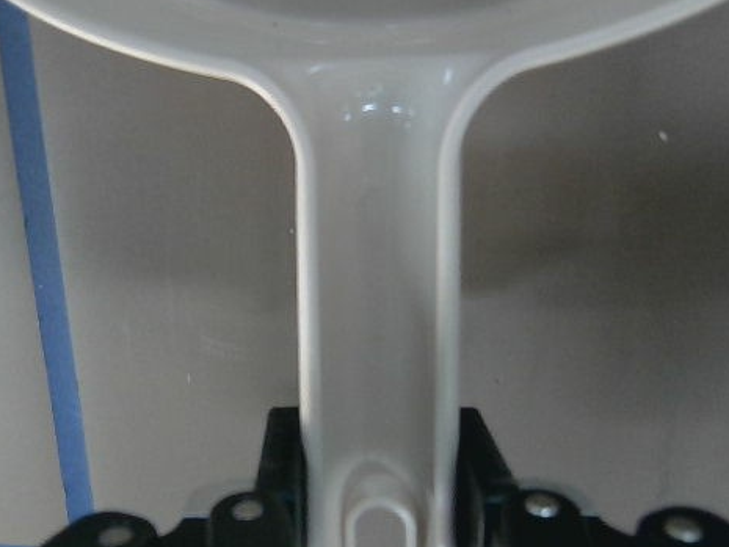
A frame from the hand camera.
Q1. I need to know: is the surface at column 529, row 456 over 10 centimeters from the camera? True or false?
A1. true

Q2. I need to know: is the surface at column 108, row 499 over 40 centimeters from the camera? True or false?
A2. false

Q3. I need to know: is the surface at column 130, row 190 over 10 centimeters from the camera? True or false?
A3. true

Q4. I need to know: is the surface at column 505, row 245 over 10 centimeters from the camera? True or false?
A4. true

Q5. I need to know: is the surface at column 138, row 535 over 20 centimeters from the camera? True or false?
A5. false

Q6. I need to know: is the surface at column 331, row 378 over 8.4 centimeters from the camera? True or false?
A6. true

